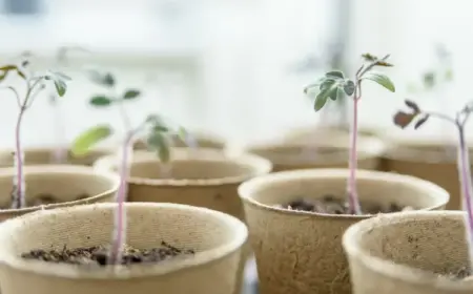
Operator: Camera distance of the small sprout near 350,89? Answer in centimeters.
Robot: 38.9
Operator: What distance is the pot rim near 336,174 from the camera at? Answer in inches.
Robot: 19.1
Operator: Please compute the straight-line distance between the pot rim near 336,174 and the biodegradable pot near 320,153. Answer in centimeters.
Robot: 10.5
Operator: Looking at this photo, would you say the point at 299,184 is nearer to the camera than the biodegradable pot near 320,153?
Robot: yes
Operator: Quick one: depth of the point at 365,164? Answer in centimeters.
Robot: 53.7
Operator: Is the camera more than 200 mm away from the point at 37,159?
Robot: yes
